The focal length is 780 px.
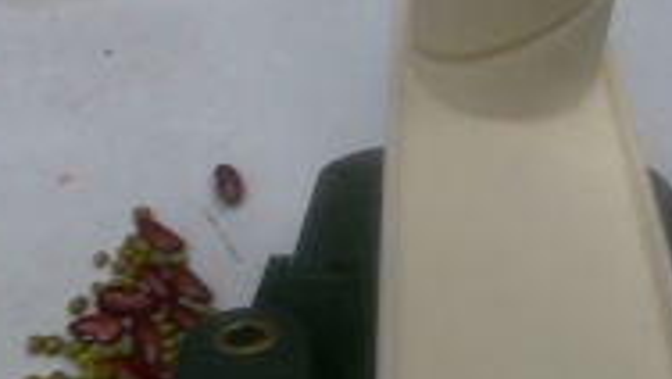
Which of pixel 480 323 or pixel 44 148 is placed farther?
pixel 44 148

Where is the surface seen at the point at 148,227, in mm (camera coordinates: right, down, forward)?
(-53, 11, 229)

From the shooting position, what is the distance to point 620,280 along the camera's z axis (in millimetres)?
77

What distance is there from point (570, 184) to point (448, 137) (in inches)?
0.60

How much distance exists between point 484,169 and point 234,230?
151 millimetres

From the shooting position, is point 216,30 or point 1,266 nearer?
point 1,266

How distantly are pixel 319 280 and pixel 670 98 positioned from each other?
0.797 ft

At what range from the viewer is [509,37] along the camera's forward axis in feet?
0.291

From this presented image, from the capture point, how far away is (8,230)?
23.0 centimetres

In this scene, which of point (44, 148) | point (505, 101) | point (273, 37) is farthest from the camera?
point (273, 37)

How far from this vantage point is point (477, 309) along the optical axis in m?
0.077

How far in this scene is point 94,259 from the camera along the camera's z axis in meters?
0.222

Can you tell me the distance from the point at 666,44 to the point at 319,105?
149 mm

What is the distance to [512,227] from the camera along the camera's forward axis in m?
0.083

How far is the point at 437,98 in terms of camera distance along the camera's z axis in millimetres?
95

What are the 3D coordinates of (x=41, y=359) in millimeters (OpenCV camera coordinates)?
(-72, 42, 201)

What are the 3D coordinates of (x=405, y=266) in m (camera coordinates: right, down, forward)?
(0.008, 0.008, 0.081)

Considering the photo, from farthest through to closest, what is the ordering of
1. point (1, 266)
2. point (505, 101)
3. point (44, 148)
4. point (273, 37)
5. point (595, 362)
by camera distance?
point (273, 37)
point (44, 148)
point (1, 266)
point (505, 101)
point (595, 362)

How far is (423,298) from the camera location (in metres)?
0.078

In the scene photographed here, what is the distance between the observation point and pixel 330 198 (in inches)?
3.76

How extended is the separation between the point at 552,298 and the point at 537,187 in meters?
0.015

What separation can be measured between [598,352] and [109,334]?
0.513 feet

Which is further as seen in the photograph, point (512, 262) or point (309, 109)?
point (309, 109)
